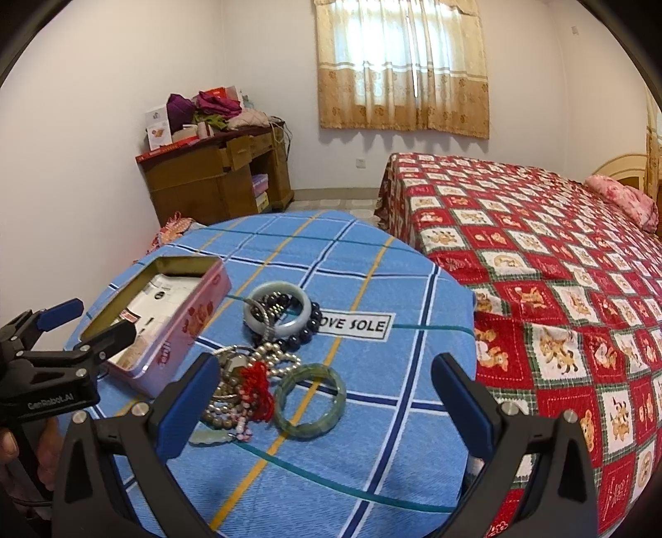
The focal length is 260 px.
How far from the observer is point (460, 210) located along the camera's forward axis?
499 millimetres

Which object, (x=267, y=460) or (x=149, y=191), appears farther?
(x=149, y=191)

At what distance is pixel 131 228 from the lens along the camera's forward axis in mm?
1122

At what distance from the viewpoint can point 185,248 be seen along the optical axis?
0.439 m

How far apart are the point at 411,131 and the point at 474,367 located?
7.268ft

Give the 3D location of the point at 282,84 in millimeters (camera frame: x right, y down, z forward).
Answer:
(-349, -1703, 1671)

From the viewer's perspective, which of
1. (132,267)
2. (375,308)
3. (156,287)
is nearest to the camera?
(375,308)

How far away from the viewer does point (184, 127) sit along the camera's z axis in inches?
44.72

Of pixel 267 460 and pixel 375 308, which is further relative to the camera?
pixel 375 308

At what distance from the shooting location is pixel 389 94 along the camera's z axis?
156.9 cm

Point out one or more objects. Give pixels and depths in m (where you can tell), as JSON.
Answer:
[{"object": "open pink tin", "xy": [165, 323]}, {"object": "table", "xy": [372, 290], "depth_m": 0.288}, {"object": "green bangle", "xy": [310, 399]}]

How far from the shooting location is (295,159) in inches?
83.65

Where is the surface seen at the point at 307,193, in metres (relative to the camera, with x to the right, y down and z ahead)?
(-0.146, -0.847, 2.314)

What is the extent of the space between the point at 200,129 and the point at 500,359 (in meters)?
1.576

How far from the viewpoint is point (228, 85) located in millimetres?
1664

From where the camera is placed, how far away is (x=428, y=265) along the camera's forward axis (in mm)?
308

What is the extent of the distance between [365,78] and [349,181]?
98.2cm

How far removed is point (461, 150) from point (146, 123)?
7.823 ft
